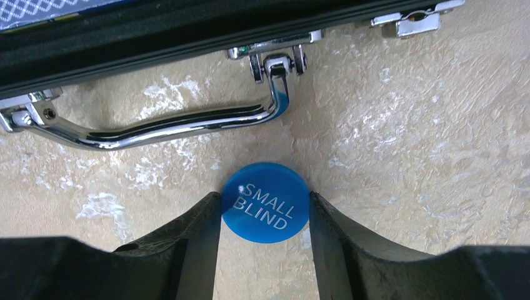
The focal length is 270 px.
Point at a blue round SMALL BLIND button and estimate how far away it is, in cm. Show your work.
Location: (265, 190)
Edges: (265, 162), (265, 243)
Size in the image = 243 - 162 = 81 px
Physical size ≈ 4.6 cm
Distance = focal length × physical size / size in the image = 270 × 4.6 / 81 = 15.3 cm
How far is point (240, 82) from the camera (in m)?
0.128
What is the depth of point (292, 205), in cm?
14.4
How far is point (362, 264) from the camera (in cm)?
6.2
